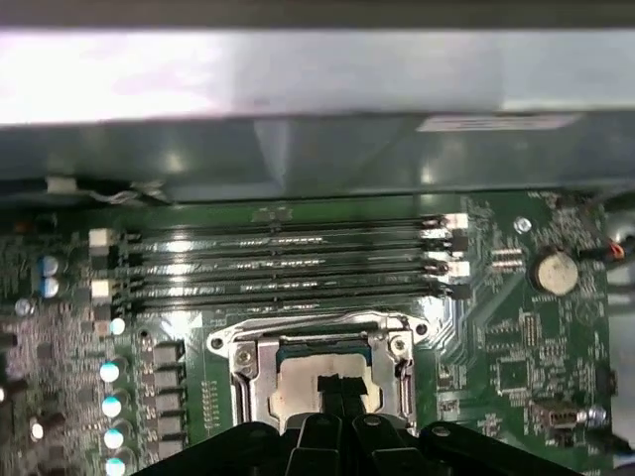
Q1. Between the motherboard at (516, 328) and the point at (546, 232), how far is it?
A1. 2.0 inches

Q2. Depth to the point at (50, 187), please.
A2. 5.1 inches

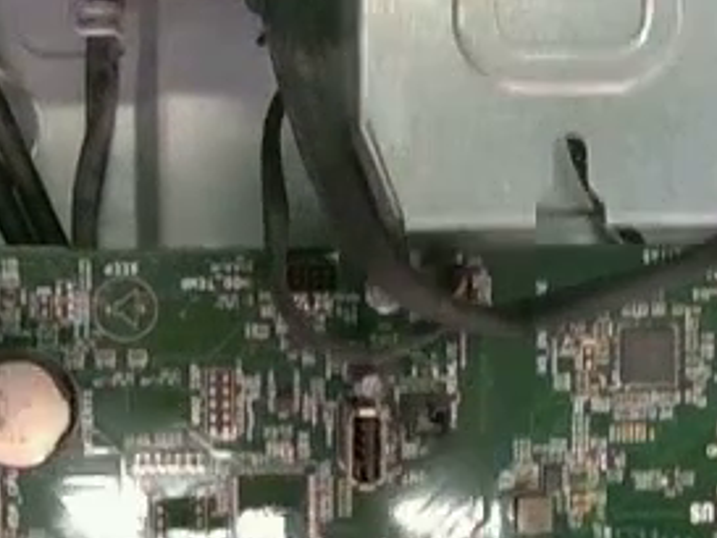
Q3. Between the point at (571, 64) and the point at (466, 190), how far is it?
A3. 0.8 inches

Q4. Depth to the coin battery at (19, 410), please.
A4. 7.6 inches

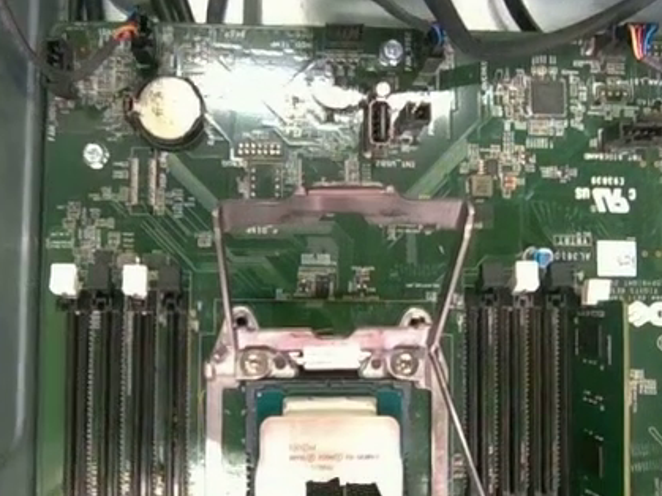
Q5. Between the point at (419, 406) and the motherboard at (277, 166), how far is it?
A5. 3.5 inches

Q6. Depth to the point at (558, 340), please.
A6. 7.9 inches

